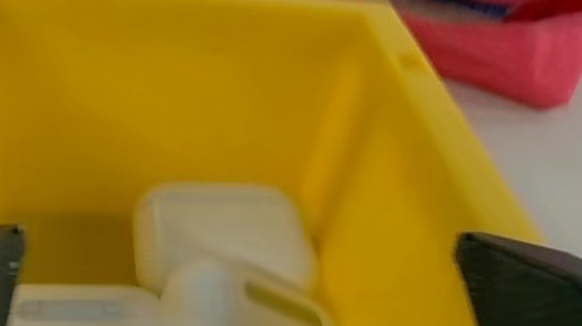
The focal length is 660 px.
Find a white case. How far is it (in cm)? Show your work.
Location: (251, 224)
Edges: (135, 237), (305, 235)
Apparent size = sqrt((305 - 135)**2 + (237 - 235)**2) = 170 px
True size ~ 4.9 cm
Depth = focal length * true size / apparent size = 660 * 4.9 / 170 = 19.0 cm
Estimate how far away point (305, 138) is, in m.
0.21
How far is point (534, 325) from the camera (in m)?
0.08
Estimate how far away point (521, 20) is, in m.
0.32
